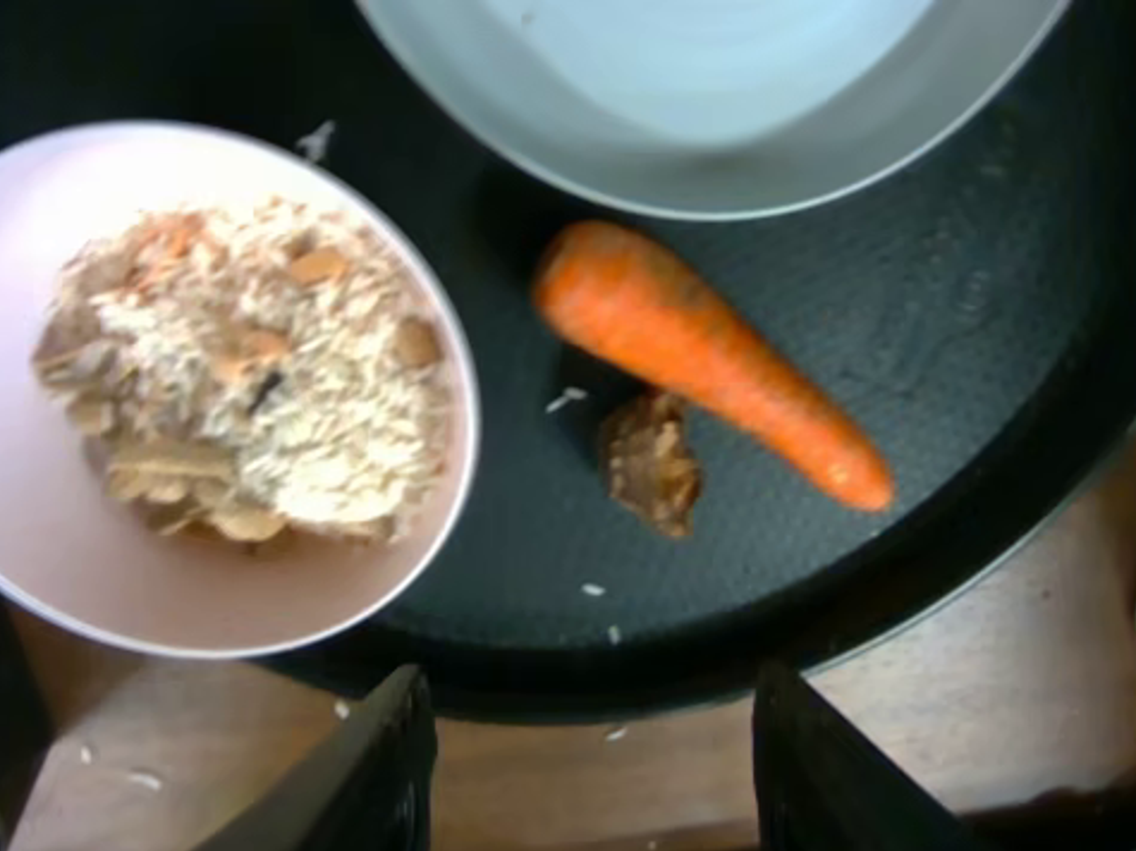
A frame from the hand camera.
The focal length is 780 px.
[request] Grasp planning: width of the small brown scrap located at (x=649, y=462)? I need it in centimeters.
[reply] about 2.5 centimetres
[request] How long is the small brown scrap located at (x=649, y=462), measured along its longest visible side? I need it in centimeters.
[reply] about 3.9 centimetres
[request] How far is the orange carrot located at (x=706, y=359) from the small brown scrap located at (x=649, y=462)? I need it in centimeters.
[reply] about 3.5 centimetres
